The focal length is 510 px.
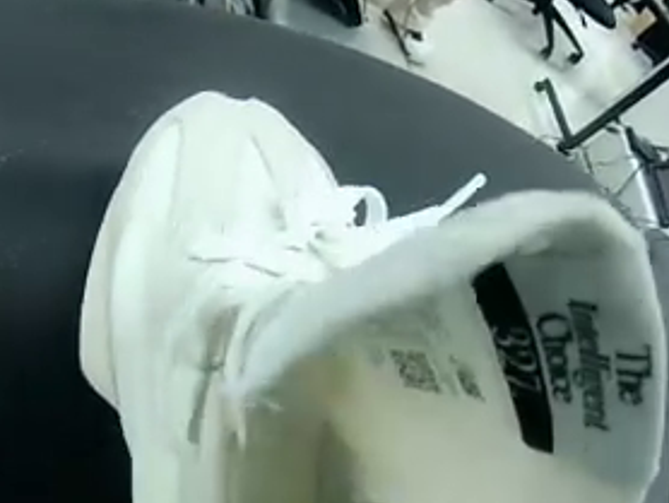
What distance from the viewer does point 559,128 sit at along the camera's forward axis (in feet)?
6.59

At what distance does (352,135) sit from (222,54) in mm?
84

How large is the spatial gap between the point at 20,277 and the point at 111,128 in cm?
8.5

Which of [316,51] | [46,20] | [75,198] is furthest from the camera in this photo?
[316,51]

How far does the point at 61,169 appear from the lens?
0.20 m

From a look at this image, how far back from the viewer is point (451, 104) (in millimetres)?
343

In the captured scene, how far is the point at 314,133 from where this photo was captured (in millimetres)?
269

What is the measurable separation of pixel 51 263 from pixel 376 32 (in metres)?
1.64

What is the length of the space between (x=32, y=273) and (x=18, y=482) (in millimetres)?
83

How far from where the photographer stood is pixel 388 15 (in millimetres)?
1624

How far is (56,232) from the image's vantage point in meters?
0.18

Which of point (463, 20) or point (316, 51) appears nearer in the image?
point (316, 51)

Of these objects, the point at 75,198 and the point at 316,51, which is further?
the point at 316,51

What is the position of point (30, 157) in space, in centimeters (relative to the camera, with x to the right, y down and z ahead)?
(-12.9, -4.8, 19.3)

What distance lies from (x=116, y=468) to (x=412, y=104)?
272 mm

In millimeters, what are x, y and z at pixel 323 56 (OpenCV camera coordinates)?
(0, -122, 302)

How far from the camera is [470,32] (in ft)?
6.67

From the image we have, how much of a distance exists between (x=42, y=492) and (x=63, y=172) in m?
0.14

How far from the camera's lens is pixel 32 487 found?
0.467 ft

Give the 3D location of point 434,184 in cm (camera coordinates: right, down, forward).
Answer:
(6.0, -4.1, 29.7)

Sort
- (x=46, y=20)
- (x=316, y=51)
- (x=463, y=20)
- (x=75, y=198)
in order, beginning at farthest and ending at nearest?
(x=463, y=20) → (x=316, y=51) → (x=46, y=20) → (x=75, y=198)

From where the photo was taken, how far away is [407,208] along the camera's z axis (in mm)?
278

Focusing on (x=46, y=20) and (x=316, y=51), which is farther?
(x=316, y=51)
